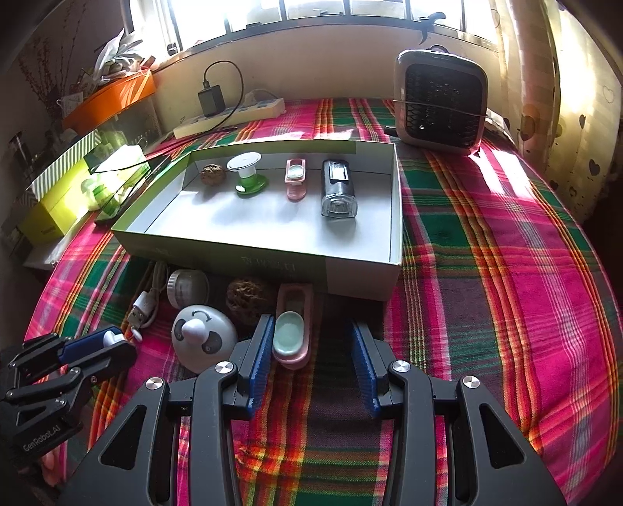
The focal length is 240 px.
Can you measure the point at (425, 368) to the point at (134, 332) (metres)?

0.190 metres

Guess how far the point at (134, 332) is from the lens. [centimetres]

13.4 centimetres

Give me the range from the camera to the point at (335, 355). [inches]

4.8 inches

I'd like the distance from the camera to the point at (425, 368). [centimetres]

10.9 centimetres

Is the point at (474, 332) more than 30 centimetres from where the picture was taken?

no

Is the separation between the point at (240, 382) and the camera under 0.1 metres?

yes

